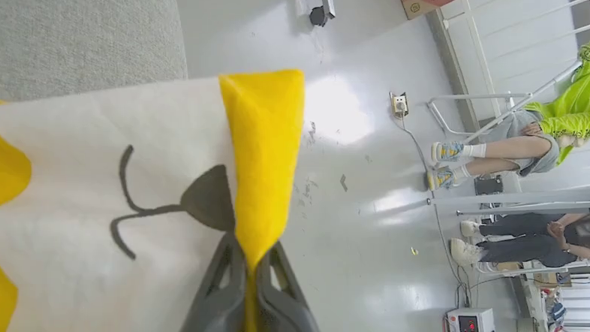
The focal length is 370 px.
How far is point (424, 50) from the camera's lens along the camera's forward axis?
2586mm

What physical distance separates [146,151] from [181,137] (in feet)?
0.037

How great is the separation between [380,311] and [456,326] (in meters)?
0.741

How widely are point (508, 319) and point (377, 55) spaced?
2499 millimetres

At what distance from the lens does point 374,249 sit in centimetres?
140.6

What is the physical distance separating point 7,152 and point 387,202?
156.8 cm

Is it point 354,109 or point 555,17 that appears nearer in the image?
point 354,109

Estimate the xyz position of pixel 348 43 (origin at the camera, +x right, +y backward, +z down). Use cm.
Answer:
(20.6, -158.2, -48.3)

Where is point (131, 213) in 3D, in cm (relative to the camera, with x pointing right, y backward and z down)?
(-4.8, -10.3, 1.4)

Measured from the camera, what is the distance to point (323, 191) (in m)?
1.191

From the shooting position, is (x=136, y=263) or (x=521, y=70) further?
(x=521, y=70)

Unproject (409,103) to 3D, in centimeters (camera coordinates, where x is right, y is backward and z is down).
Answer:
(58.4, -208.4, -31.7)

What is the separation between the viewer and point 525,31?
2.833 metres

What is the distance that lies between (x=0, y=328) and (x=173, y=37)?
23.4 centimetres

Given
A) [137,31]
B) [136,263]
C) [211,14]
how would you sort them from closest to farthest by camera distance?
[136,263] < [137,31] < [211,14]

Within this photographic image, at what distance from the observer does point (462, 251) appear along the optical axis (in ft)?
7.345

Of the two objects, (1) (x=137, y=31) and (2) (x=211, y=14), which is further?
(2) (x=211, y=14)

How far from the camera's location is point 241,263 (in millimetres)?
86

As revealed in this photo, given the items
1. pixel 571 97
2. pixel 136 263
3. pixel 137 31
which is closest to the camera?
pixel 136 263

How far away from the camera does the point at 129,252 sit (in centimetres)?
9.7

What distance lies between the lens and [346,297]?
1.168 metres

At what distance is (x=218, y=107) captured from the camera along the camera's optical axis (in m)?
0.100

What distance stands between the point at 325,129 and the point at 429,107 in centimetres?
131.8
